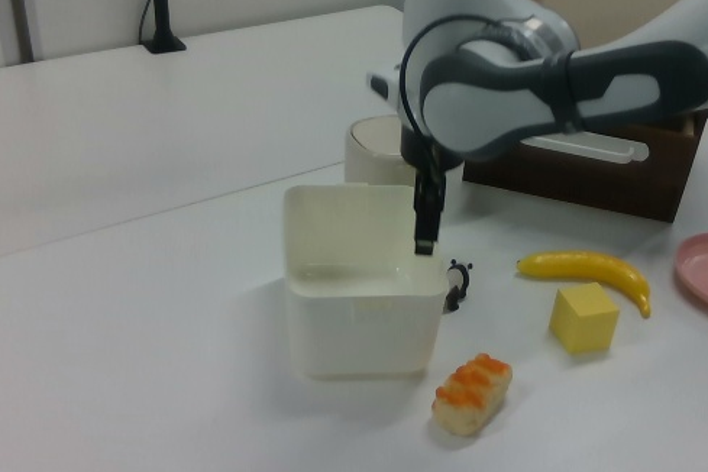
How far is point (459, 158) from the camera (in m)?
0.955
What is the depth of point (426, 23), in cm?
83.1
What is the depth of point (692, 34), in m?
0.651
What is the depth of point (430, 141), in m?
0.928
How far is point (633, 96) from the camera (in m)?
0.677
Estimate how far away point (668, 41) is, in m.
0.656
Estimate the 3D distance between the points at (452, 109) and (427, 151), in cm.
18.6
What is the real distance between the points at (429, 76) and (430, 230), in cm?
25.0
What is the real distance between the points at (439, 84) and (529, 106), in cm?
8.2
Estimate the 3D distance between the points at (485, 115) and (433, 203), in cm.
21.7
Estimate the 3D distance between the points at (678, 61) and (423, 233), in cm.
39.2
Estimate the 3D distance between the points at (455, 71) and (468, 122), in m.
0.044
